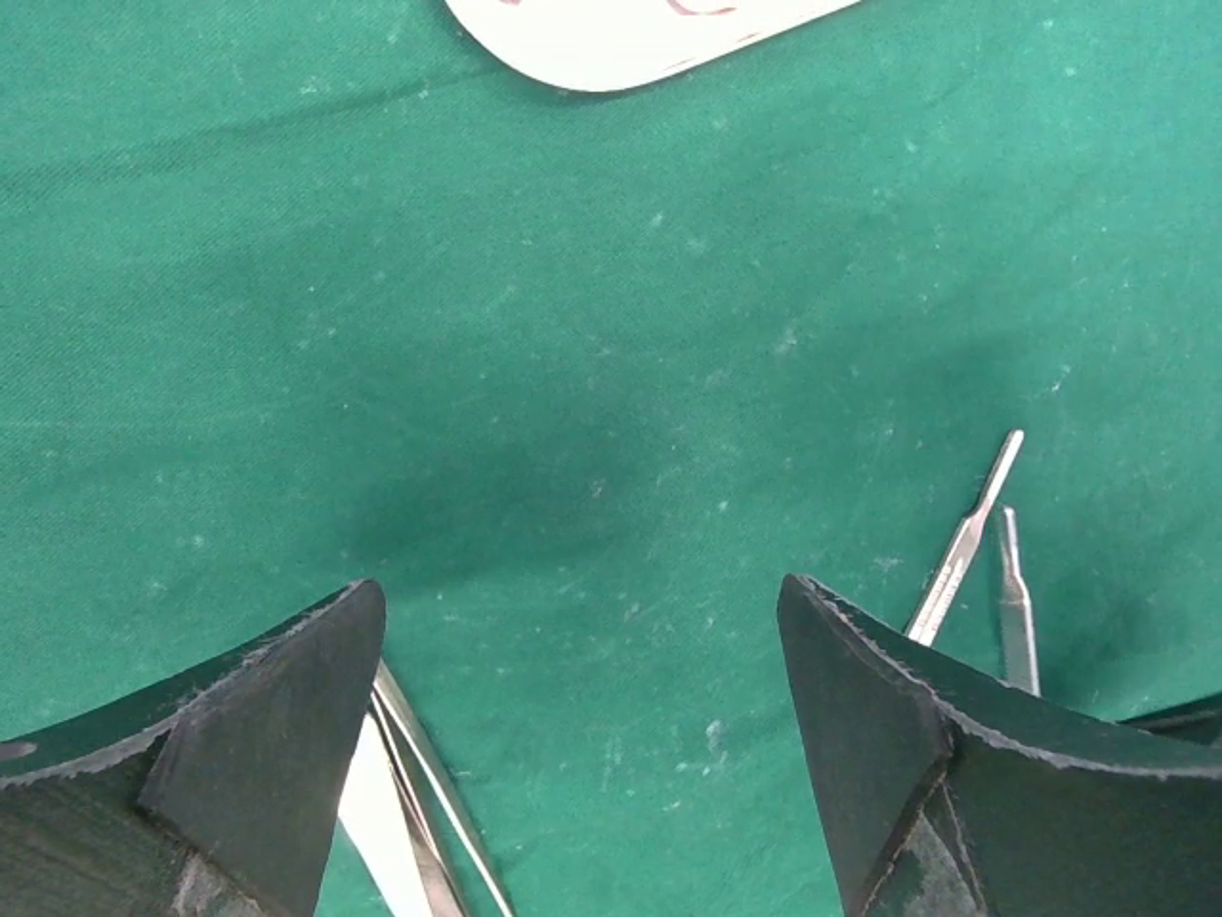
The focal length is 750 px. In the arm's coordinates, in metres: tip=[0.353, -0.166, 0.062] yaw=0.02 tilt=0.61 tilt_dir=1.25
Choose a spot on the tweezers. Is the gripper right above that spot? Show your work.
Tweezers: at (388, 820)
Where the gripper would land: (549, 514)
Error right in the image: about -0.046 m
Error up in the image: about -0.081 m
Image right, in the arm's axes = (cos(yaw), sin(yaw)) = (cos(0.02), sin(0.02)) = (1.000, 0.020)
Image up, in the arm's axes = (-sin(yaw), cos(yaw)) = (-0.020, 1.000)
Move = error right * image right + error up * image up = -0.046 * (1.000, 0.020) + (-0.081) * (-0.020, 1.000) = (-0.044, -0.082) m
Target = tip + move = (0.353, -0.166) + (-0.044, -0.082) = (0.309, -0.248) m
Length of the move = sqrt((-0.044)^2 + (-0.082)^2) = 0.093 m
Lined up (within 0.02 m)? 0.093 >= 0.02, so no
